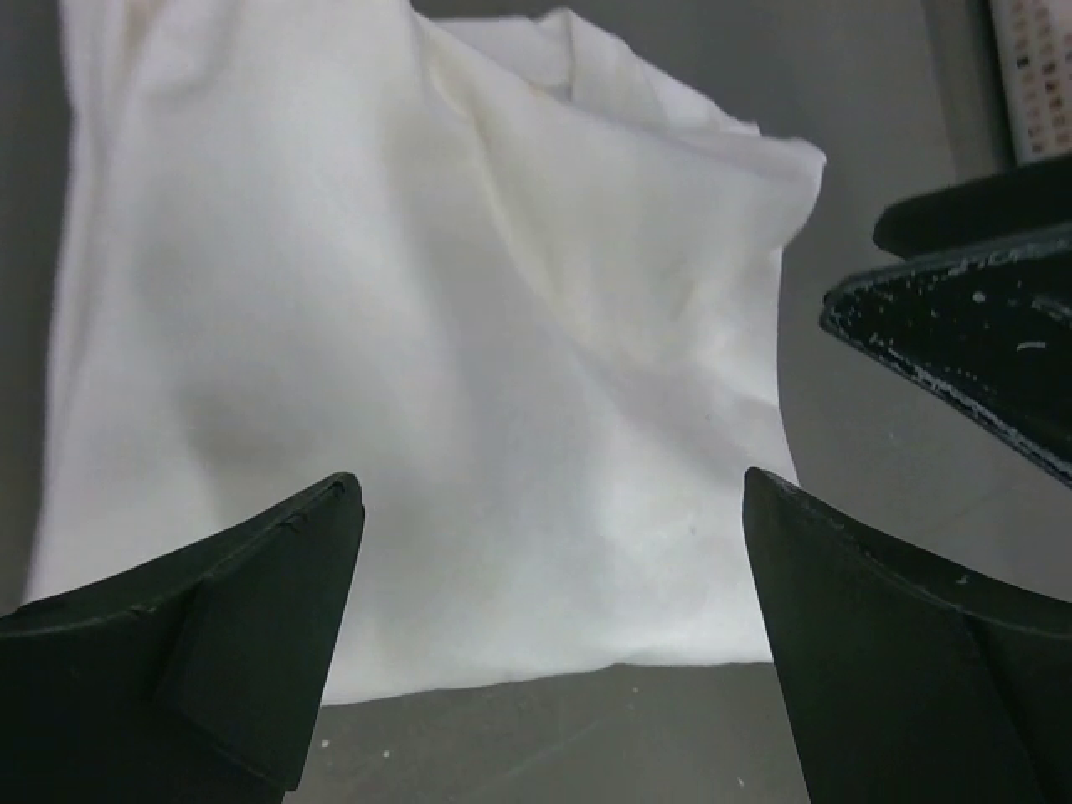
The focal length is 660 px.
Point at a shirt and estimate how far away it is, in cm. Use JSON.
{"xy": [419, 335], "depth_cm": 18.6}
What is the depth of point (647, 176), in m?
0.226
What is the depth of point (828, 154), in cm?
33.2
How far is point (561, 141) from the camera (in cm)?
21.4
